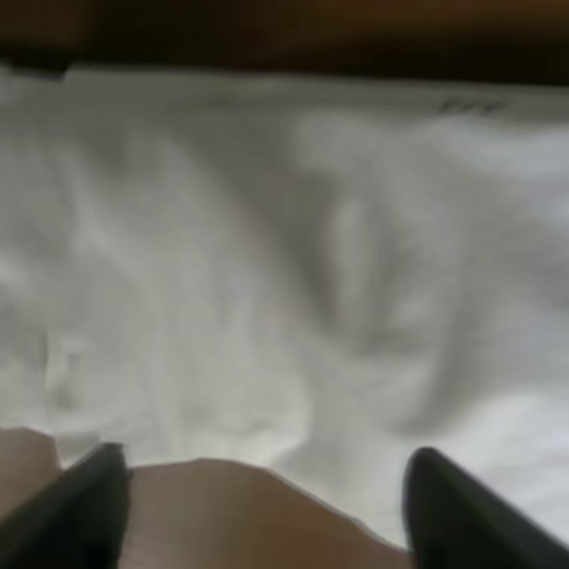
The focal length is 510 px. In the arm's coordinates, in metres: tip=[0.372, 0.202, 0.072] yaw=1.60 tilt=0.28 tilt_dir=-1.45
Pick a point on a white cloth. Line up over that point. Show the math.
White cloth: pixel (318, 275)
Spot straight below the gripper: (331, 297)
Offset right in the picture ≈ -0.004 m
Offset up in the picture ≈ 0.007 m
Picture right, in the arm's axes = (cos(yaw), sin(yaw)) = (cos(1.60), sin(1.60)) = (-0.029, 1.000)
Picture up, in the arm's axes = (-sin(yaw), cos(yaw)) = (-1.000, -0.029)
Move = offset right × picture right + offset up × picture up = -0.004 × (-0.029, 1.000) + 0.007 × (-1.000, -0.029) = (-0.007, -0.004) m
New position = tip + move = (0.372, 0.202) + (-0.007, -0.004) = (0.365, 0.198) m
Length of the move = √((-0.007)² + (-0.004)²) = 0.008 m
Lined up to begin with (within 0.02 m)? 0.008 < 0.02, so yes
